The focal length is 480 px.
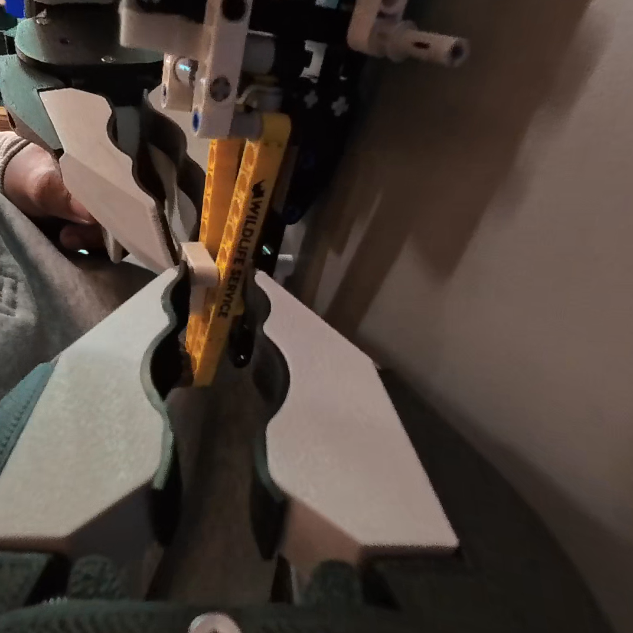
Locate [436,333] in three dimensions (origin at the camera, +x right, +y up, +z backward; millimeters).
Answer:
(25, -4, -116)

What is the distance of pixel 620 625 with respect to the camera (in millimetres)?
87

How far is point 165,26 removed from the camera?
3.96 inches

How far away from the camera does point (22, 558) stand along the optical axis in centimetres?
5.5

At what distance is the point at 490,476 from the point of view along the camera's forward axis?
80 millimetres

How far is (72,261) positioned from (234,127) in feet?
0.634

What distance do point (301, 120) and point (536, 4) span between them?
0.052 m

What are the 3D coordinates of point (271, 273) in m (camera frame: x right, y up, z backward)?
(-0.016, 0.014, -0.155)

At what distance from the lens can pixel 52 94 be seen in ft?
0.578

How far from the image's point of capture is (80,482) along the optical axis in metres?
0.065

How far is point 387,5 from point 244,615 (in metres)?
0.111

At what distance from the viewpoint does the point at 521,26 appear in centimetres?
9.7

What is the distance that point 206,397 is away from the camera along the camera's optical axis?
0.231 m

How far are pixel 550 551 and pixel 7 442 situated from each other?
0.263 feet

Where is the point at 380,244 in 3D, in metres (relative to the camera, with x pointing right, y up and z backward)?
(0.015, 0.019, -0.131)

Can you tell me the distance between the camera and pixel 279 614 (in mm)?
52
